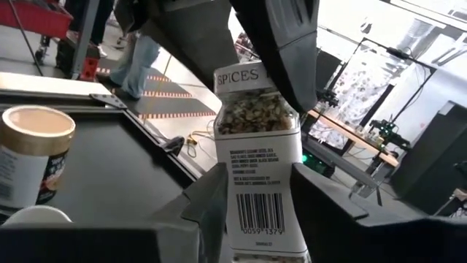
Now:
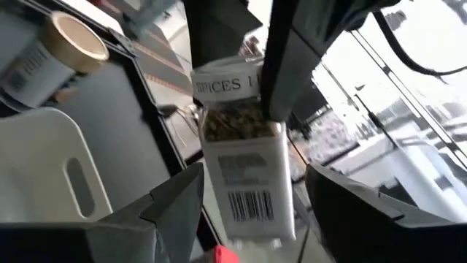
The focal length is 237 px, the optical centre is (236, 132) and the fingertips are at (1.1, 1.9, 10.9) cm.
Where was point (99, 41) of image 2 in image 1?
[64, 117]
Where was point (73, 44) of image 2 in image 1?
[32, 133]
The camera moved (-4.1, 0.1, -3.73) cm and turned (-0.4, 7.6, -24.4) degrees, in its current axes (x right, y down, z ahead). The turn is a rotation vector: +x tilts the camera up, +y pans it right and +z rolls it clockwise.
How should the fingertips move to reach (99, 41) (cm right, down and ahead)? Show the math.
In image 1: (64, 117)
Lens distortion: small
With the camera's turn undone = (64, 117) rotated by (0.4, -7.6, 24.4) degrees = (37, 29)
Disparity in x = 37 − 99 = -62 px
Pixels from centre = 37 − 236 = -199 px
Depth = (focal length × move right − pixels from centre × move ahead) ÷ disparity = (237 × (-4.1) − (-199) × (-3.73)) ÷ (-62) = (-971.7 − 742.27) ÷ (-62) = -1713.97 ÷ (-62) = 27.6 cm
Right of the camera ≈ -16.2 cm
Down from the camera ≈ -10.8 cm
Offset = (right, down, depth) − fingertips = (-16.2, -10.8, 27.6) − (1.1, 1.9, 10.9) = (-17.3, -12.7, 16.7) cm
Between the fingers? no
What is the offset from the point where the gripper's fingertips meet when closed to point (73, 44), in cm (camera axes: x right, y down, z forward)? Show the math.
In image 1: (32, 133)
Lens distortion: small
With the camera's turn undone = (32, 133) rotated by (0.4, -7.6, 24.4) degrees = (-8, 28)
Disparity in x = -8 − 73 = -81 px
Pixels from centre = -8 − 236 = -244 px
Depth = (focal length × move right − pixels from centre × move ahead) ÷ disparity = (237 × (-4.1) − (-244) × (-3.73)) ÷ (-81) = (-971.7 − 910.12) ÷ (-81) = -1881.82 ÷ (-81) = 23.2 cm
Right of the camera ≈ -16.2 cm
Down from the camera ≈ -8.8 cm
Offset = (right, down, depth) − fingertips = (-16.2, -8.8, 23.2) − (1.1, 1.9, 10.9) = (-17.3, -10.7, 12.3) cm
Between the fingers? no
